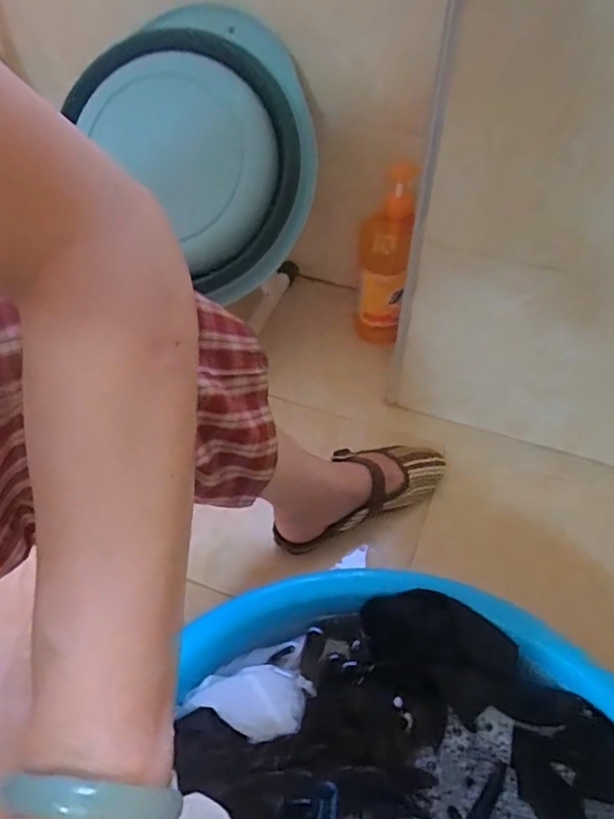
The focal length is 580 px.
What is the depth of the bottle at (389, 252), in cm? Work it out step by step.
Edge pixels: (397, 162), (370, 343)
Real span ≈ 27.0 cm
Span in pixels = √((397 - 370)² + (343 - 162)²) = 183 px
Depth = focal length · real span / span in pixels = 580 · 27.0 / 183 = 85.6 cm
